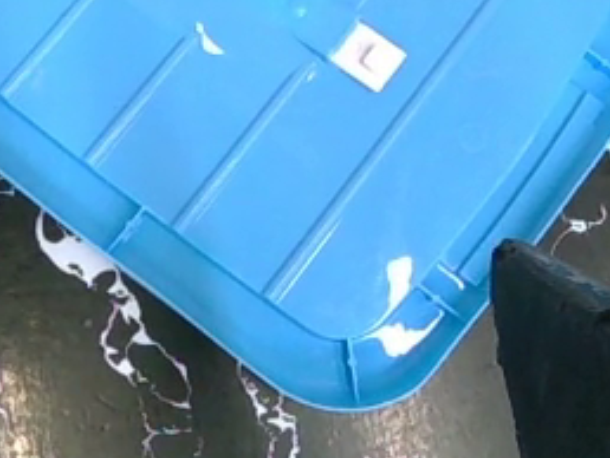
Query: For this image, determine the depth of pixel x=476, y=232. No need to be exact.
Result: Roughly 14 inches.
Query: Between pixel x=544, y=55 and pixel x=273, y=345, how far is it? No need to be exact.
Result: 6 inches or so.
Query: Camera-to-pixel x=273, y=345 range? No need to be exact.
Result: 13 inches.
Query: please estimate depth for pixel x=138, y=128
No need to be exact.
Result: Looks like 13 inches.
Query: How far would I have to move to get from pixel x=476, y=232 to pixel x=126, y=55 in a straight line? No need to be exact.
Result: It's about 6 inches.
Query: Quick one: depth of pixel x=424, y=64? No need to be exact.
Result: It's about 14 inches away.
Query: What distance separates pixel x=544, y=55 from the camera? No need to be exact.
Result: That's 14 inches.
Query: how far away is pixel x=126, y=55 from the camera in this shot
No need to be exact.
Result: Close to 13 inches.
